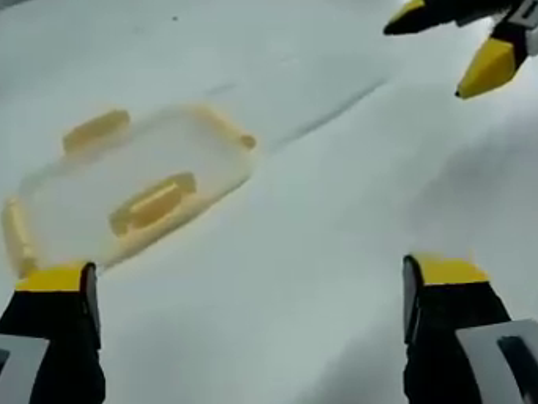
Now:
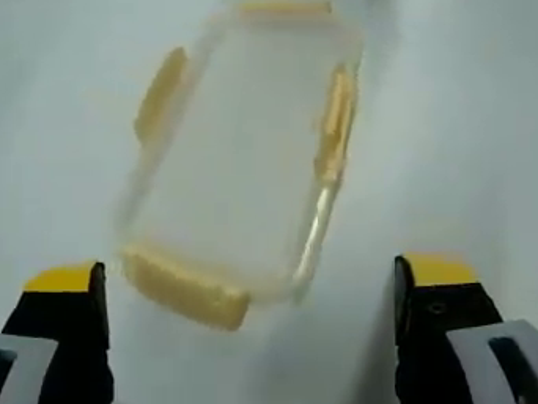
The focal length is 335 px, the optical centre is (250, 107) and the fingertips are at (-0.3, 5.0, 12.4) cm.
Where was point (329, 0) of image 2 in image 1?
[257, 137]
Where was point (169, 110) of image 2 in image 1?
[95, 146]
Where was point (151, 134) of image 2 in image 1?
[75, 152]
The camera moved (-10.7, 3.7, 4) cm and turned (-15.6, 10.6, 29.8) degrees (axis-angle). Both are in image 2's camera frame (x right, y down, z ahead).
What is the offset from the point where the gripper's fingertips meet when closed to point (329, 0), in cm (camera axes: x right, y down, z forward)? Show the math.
In image 1: (257, 137)
Lens distortion: small
Without the rotation = (257, 137) rotated by (15.6, -10.6, -29.8) degrees = (187, 57)
Shift in x = 187 − 329 = -142 px
Pixels from centre = 187 − 250 = -63 px
Depth = (focal length × move right − pixels from centre × move ahead) / shift = (335 × (-10.7) − (-63) × 4) / (-142) = (-3584.5 − (-252)) / (-142) = -3332.5 / (-142) = 23.5 cm
Right of the camera ≈ 5.8 cm
Down from the camera ≈ -8.0 cm
From the fingertips = (right, down, depth) − fingertips = (5.8, -8.0, 23.5) − (-0.3, 5.0, 12.4) = (6.1, -13.0, 11.1) cm
If I closed now, would that point be between the fingertips? no
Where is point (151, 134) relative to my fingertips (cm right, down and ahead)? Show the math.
In image 1: (75, 152)
Lens distortion: too large to triangulate
Depth ≈ 18.5 cm
Right of the camera = (x − centre x) × depth / focal length = (151 − 250) × 18.5 / 335 = -5.5 cm
Down from the camera = (y − centre y) × depth / focal length = (134 − 107) × 18.5 / 335 = 1.5 cm
From the fingertips = (right, down, depth) − fingertips = (-5.5, 1.5, 18.5) − (-0.3, 5.0, 12.4) = (-5.2, -3.5, 6.1) cm
If I closed now, would that point be between the fingertips? no
